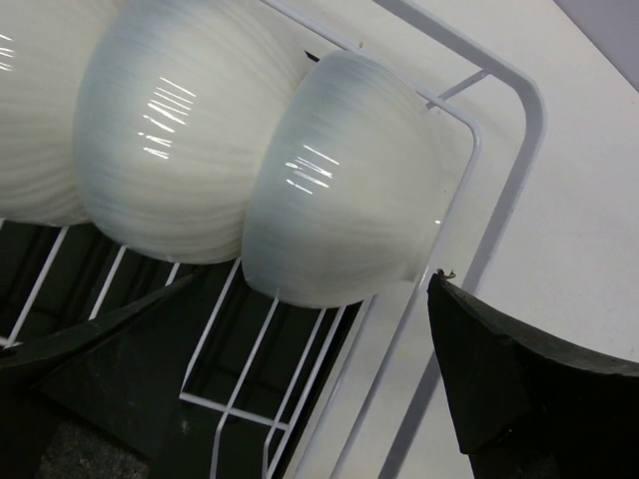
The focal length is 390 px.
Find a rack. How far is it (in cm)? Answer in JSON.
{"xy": [491, 67], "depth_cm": 16.3}
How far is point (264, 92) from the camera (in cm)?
13.4
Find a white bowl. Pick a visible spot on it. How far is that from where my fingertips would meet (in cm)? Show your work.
Where the fingertips would meet: at (313, 286), depth ≈ 14.9 cm
White bowl: at (192, 80), depth ≈ 12.4 cm
Ahead = object depth − fingertip depth = 12.4 − 14.9 = -2.5 cm
Right of the fingertips ≈ -3.7 cm
Down from the fingertips ≈ -6.8 cm
Straight-line distance = √(ahead² + right² + down²) = √((-2.5)² + (-3.7)² + (-6.8)²) = 8.1 cm
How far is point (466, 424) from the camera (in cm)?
10.7
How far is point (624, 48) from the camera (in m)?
0.344
